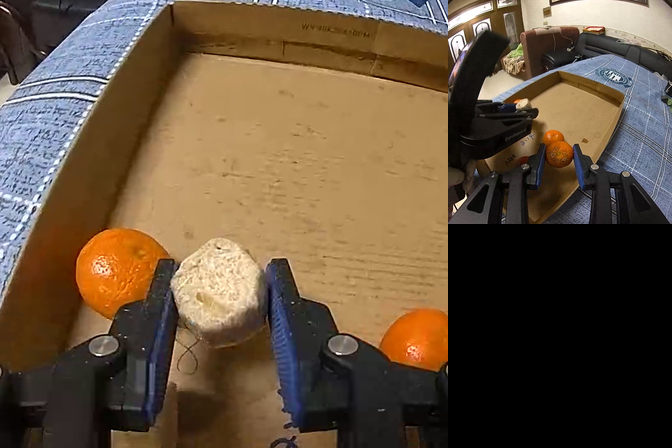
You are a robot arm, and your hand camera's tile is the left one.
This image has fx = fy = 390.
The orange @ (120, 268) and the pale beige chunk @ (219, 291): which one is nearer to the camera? The pale beige chunk is closer to the camera.
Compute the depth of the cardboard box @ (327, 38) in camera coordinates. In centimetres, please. It's 22 centimetres away.
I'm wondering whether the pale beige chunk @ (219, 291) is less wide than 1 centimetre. Nope
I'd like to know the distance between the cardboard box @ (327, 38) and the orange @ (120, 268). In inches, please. Roughly 7 inches in a straight line.
